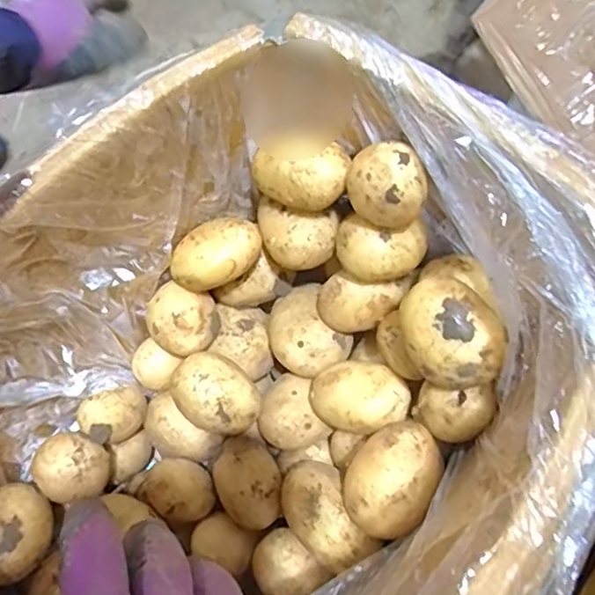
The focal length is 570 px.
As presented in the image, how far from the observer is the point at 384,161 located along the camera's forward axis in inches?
17.16

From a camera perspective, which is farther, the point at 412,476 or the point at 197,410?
the point at 197,410

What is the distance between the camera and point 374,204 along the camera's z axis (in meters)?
0.453

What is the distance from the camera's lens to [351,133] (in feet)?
1.598

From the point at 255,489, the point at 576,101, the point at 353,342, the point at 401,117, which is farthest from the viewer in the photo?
the point at 353,342

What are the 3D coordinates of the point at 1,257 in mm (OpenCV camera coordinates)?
(-198, -27, 383)

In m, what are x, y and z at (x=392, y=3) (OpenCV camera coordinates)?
(0.161, -0.496, 0.969)

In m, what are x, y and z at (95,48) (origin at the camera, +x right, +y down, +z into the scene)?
(-0.144, -0.178, 0.410)

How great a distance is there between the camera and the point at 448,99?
0.394 meters

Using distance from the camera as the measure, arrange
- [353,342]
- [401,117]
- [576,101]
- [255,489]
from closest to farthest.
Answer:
[401,117], [576,101], [255,489], [353,342]

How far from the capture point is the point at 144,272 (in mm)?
511

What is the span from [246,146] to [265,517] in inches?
13.43

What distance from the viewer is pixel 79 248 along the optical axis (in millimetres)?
443

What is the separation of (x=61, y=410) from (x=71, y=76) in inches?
12.15

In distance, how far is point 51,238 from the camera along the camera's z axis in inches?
16.06

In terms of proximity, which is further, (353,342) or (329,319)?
(353,342)

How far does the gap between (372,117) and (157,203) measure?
18.5 centimetres

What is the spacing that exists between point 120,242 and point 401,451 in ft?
0.945

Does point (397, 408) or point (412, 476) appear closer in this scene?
point (412, 476)

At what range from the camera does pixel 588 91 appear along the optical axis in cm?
48.1

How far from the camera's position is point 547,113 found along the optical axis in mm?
501

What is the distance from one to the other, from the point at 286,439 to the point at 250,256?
17.8 cm

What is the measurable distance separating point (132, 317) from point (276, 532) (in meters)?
0.248
